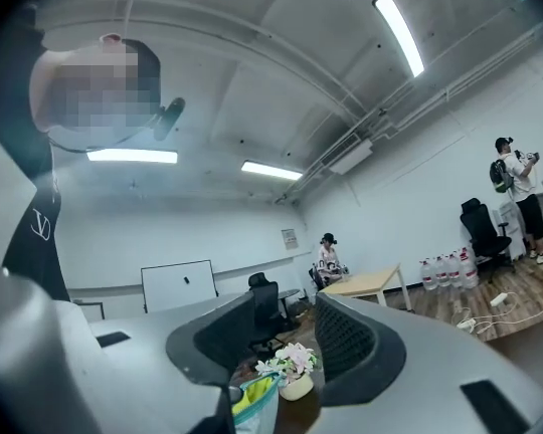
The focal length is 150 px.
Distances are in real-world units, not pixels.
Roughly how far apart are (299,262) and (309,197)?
74.97 inches

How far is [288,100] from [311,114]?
0.524 metres

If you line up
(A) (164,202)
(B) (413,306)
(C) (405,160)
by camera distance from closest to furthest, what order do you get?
(B) (413,306) < (C) (405,160) < (A) (164,202)

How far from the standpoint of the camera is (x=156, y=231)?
2.576 metres

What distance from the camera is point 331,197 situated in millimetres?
3718

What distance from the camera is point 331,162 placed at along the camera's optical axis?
282.8 centimetres

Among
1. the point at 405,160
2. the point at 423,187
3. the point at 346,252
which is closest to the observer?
the point at 423,187

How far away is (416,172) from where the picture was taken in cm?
202.3

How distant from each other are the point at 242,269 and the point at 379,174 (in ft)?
11.643

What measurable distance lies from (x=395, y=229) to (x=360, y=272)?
1.276m

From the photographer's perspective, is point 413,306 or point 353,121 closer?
point 413,306

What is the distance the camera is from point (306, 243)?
4.233 m

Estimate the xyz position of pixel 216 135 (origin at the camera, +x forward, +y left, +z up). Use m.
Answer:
(2.320, 0.927, 1.357)

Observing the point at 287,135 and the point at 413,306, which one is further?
the point at 287,135

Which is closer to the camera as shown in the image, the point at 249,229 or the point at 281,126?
the point at 281,126

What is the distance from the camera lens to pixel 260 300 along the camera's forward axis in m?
2.079

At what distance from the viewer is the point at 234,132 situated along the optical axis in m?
2.371

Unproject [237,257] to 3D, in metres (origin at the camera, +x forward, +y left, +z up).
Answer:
(3.172, 0.727, -0.865)

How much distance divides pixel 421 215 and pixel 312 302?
3.080 meters

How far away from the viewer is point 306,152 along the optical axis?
322.0 centimetres

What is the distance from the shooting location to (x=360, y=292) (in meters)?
1.339

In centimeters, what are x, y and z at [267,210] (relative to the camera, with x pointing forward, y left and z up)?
(407.0, 9.7, 17.6)

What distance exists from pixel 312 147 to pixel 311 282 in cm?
337.4
